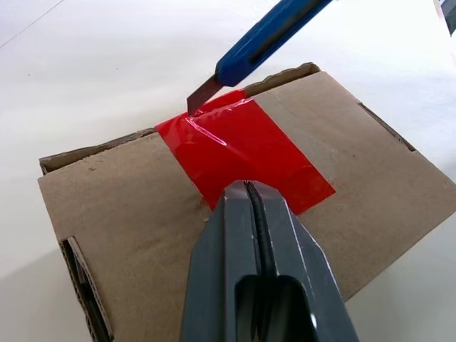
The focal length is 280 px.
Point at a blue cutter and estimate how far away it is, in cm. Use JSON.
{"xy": [290, 14], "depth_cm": 8.7}
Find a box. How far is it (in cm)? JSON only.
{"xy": [129, 214], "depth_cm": 9.8}
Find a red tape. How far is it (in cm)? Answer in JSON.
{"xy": [230, 142], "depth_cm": 12.3}
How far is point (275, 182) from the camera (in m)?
0.113
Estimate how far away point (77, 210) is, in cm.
9.7
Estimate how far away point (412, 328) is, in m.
0.115
